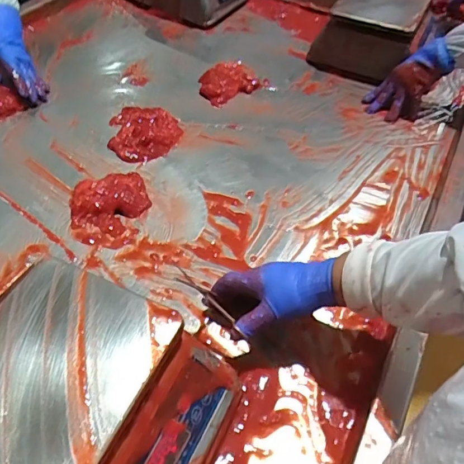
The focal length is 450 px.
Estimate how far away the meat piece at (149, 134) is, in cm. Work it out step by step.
Edge pixels: (111, 138), (180, 138)
Physical size ≈ 13.4 cm
Size in pixels = 180 − 111 = 69 px
Distance = focal length × physical size ÷ size in pixels = 450 × 13.4 ÷ 69 = 87.4 cm
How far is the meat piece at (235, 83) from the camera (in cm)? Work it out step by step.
Edge pixels: (198, 80), (267, 84)
Physical size ≈ 15.1 cm
Size in pixels = √((267 − 198)² + (84 − 80)²) = 69 px
Distance = focal length × physical size ÷ size in pixels = 450 × 15.1 ÷ 69 = 98.5 cm
